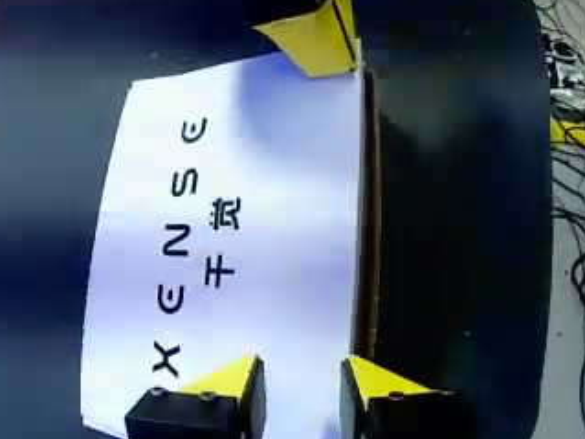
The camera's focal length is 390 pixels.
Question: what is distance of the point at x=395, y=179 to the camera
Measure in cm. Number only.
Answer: 20.3

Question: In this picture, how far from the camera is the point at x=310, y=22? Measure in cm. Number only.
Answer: 11.8

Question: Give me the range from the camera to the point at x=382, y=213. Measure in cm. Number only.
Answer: 20.0

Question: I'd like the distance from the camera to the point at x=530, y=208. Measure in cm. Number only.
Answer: 18.3

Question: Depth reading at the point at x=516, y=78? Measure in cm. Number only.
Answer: 20.2

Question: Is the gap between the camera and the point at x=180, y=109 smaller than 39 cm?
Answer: yes

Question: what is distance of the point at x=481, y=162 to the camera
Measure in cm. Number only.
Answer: 19.5

